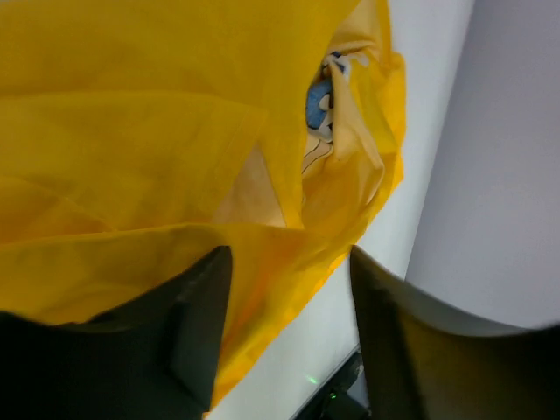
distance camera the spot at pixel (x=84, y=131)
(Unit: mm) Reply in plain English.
The camera is separated from the spot at pixel (x=84, y=131) by 141 millimeters.
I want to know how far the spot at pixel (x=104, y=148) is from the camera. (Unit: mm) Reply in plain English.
In this image, the depth of the spot at pixel (x=104, y=148) is roughly 147 millimeters.
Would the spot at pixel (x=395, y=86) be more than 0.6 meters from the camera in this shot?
no
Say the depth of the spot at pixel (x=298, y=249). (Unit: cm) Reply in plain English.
The spot at pixel (x=298, y=249) lies at roughly 19.9 centimeters from the camera.
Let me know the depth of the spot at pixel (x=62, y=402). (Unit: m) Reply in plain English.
Relative to the camera, the spot at pixel (x=62, y=402) sits at a depth of 0.047 meters.
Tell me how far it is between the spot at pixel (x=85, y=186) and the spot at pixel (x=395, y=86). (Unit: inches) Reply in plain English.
Between the spot at pixel (x=85, y=186) and the spot at pixel (x=395, y=86), the distance is 11.6 inches.
